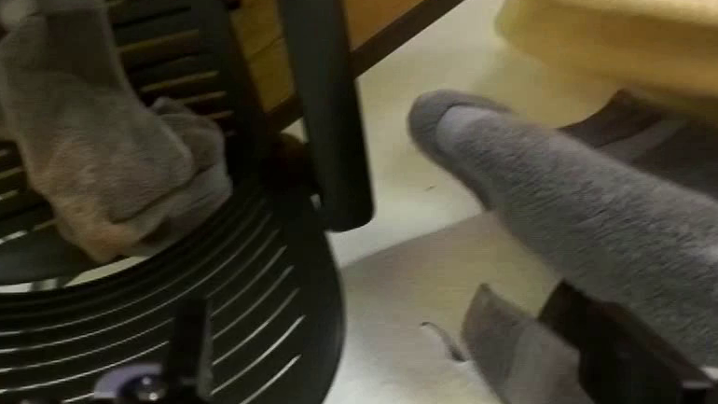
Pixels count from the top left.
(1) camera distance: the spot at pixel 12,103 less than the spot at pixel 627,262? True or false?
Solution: False.
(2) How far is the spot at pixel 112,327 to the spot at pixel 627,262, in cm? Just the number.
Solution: 48.9
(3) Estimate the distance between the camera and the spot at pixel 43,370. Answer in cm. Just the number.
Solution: 61.0
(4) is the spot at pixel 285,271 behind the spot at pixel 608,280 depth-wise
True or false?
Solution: True.
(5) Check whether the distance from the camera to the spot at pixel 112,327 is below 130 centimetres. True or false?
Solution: True.
